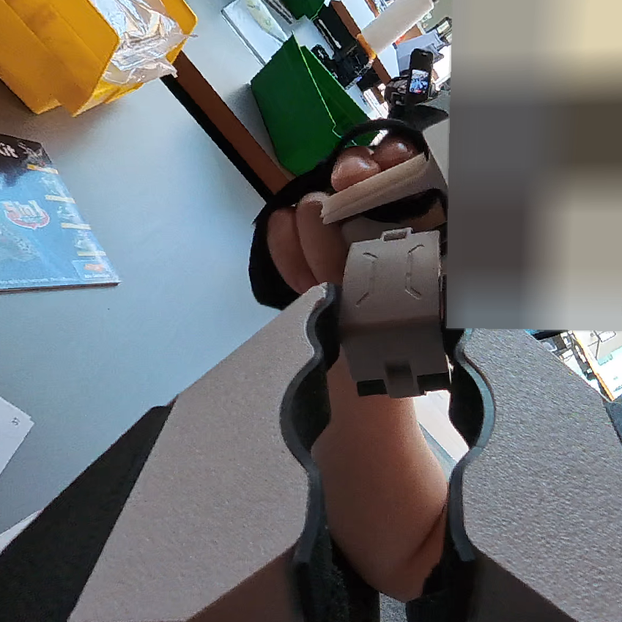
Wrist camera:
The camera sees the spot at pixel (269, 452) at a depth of 3.4 inches.
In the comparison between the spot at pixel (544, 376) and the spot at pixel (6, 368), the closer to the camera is the spot at pixel (544, 376).
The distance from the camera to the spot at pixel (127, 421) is 15.9 inches.
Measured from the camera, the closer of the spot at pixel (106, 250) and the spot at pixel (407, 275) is the spot at pixel (407, 275).
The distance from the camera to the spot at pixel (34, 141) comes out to 19.4 inches.
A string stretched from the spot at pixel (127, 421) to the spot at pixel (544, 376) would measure 13.8 inches.
